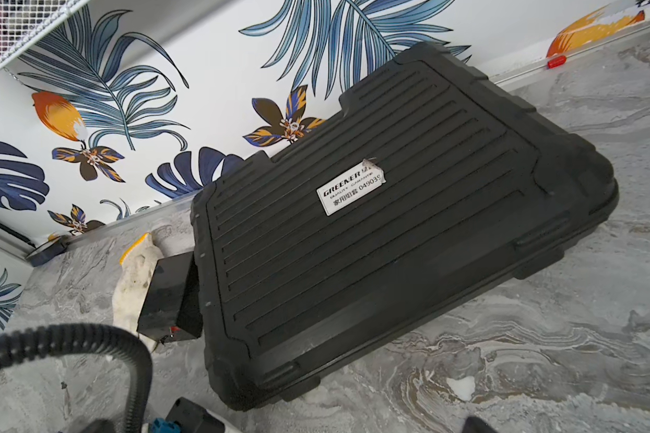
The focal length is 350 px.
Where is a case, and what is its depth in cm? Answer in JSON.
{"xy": [374, 220], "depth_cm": 32.3}
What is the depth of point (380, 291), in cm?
28.6
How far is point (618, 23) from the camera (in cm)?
40.6
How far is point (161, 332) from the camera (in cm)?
43.7
